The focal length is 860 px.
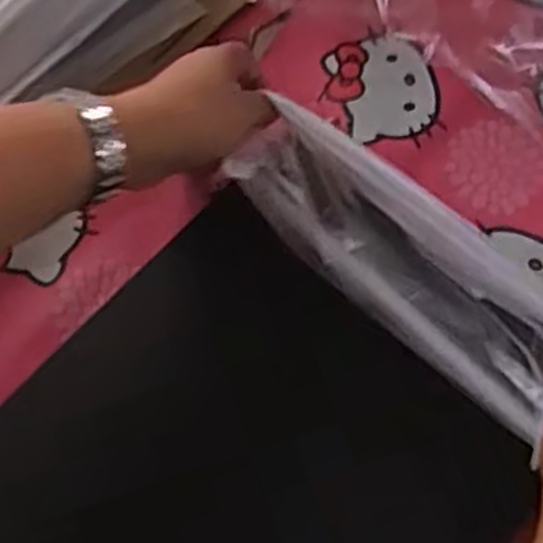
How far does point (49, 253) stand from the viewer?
52.9cm

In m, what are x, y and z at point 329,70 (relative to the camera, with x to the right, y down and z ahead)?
(0.038, -0.136, 0.594)

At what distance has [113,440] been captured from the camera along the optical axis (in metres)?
0.595

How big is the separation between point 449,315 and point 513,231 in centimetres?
9.3

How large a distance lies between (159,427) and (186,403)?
0.084ft

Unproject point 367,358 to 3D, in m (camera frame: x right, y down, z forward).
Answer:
(0.066, 0.062, 0.614)

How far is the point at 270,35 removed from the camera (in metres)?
0.607

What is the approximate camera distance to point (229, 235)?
1.971ft

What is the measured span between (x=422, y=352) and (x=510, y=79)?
217 mm

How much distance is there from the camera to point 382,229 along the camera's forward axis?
1.644 ft

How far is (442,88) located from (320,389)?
22.1 centimetres

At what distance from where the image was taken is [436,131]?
0.576 metres

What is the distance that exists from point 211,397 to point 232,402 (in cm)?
1.5

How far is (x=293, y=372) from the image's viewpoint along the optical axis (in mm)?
616

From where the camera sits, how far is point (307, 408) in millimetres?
616

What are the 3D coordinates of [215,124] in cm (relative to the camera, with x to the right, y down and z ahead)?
(-3.2, -8.3, 49.0)

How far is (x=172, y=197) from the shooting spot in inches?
21.79

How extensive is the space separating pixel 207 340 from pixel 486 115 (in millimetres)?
240
